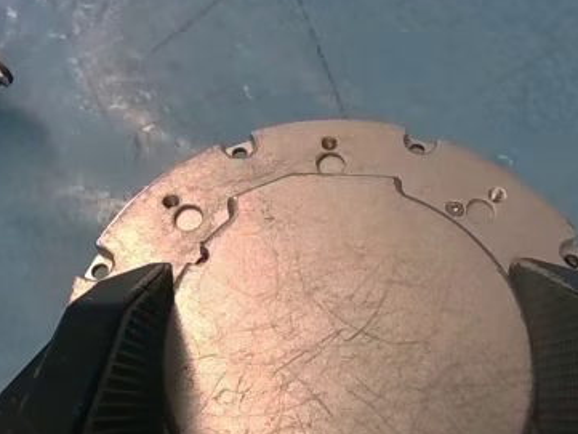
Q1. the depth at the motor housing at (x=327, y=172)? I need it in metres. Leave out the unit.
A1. 0.115

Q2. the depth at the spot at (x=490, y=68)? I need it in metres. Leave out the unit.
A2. 0.176

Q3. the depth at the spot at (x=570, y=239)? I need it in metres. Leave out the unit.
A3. 0.109

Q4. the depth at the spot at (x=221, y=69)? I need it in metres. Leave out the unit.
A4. 0.186

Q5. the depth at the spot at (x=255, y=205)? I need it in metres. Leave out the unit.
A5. 0.108

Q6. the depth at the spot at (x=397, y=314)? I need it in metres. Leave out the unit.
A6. 0.096

